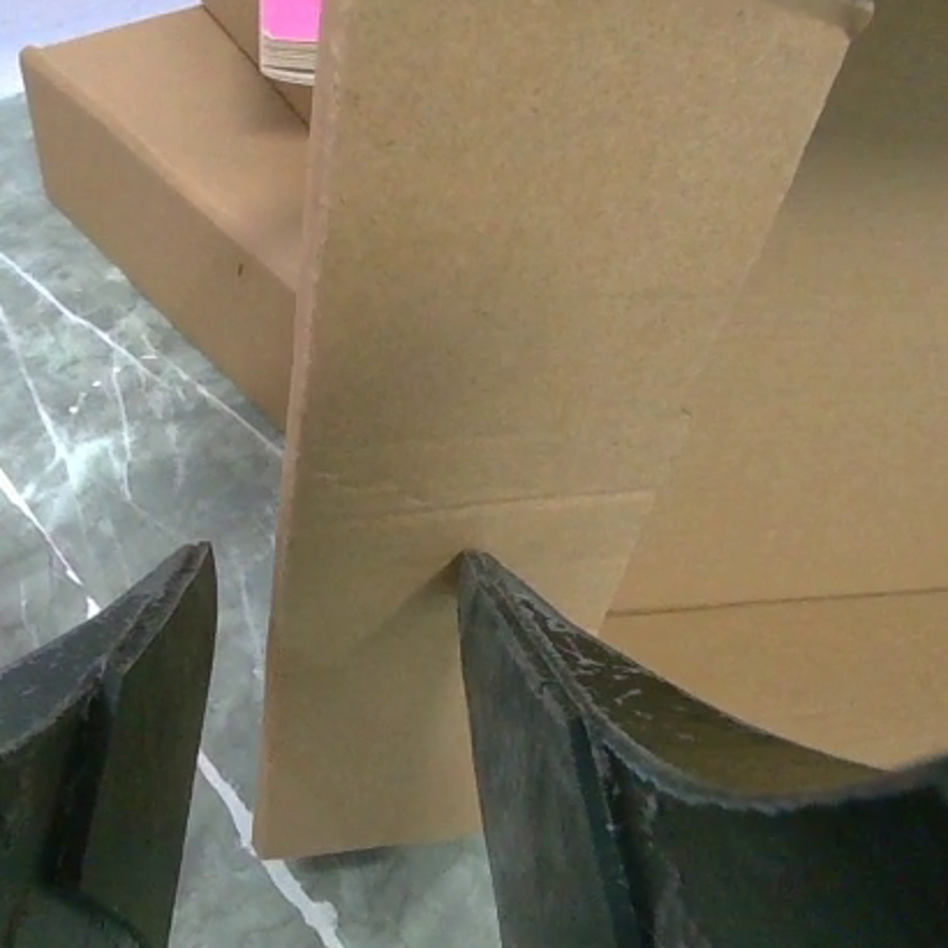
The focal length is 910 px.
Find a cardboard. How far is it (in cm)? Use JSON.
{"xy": [172, 156], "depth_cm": 28.0}
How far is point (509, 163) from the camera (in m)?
0.105
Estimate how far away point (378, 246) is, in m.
0.109
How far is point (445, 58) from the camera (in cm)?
9.7
